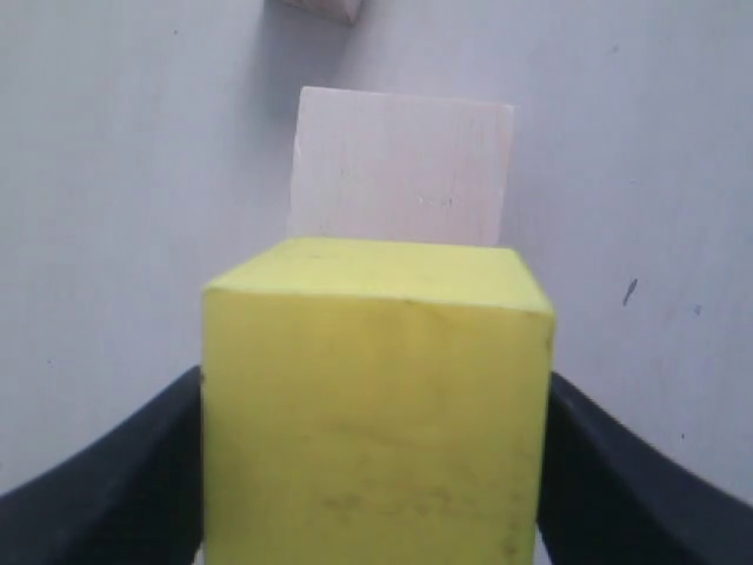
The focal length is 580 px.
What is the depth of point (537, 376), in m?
0.085
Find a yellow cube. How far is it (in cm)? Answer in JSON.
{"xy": [378, 371], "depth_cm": 8.7}
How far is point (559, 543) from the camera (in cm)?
9.8
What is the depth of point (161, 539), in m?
0.083
